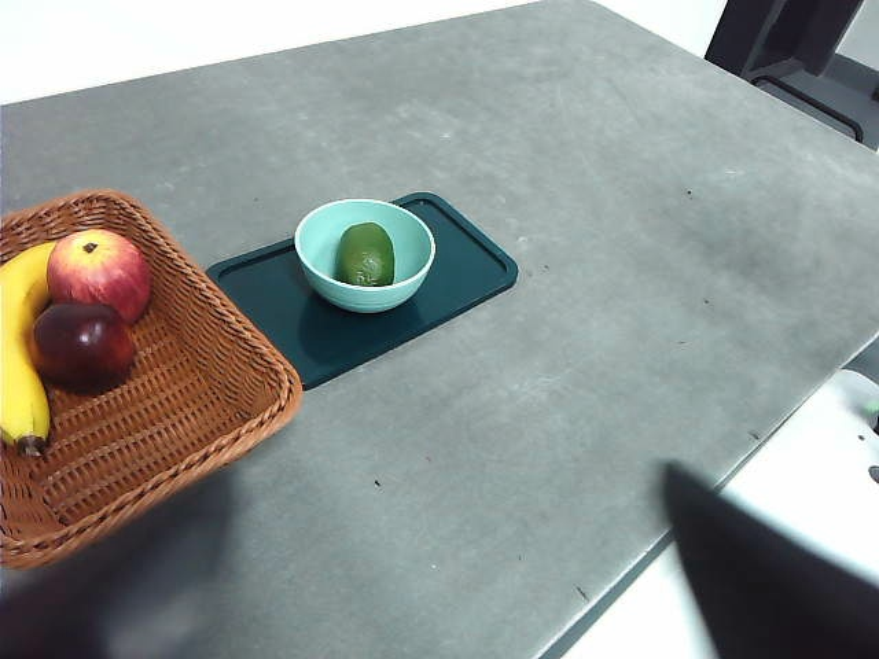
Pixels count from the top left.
- What forward advance puts the fingertips level with the banana at column 17, row 345?
- Around 29.5 cm
- left or right of the gripper, the banana at column 17, row 345?
- Left
